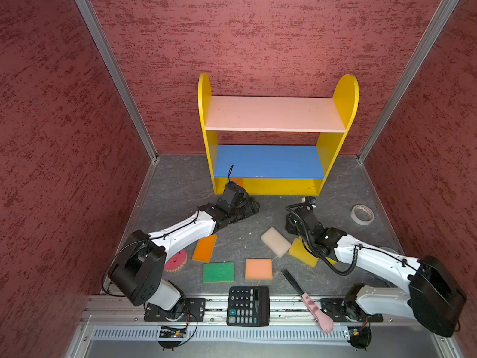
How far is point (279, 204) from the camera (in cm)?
104.2
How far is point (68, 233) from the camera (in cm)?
68.0
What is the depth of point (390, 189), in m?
1.028
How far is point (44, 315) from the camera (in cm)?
59.9
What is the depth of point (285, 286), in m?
0.807
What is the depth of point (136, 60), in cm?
88.0
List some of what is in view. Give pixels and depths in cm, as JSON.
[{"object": "pink handled black brush", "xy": [327, 325], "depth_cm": 70.0}, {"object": "perforated cable duct", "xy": [100, 334], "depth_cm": 70.8}, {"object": "white tape roll", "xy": [361, 214], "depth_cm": 100.1}, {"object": "peach orange sponge", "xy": [255, 269], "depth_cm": 82.0}, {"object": "green scrub sponge", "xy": [212, 272], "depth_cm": 82.3}, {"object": "black calculator", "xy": [248, 306], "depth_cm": 74.3}]
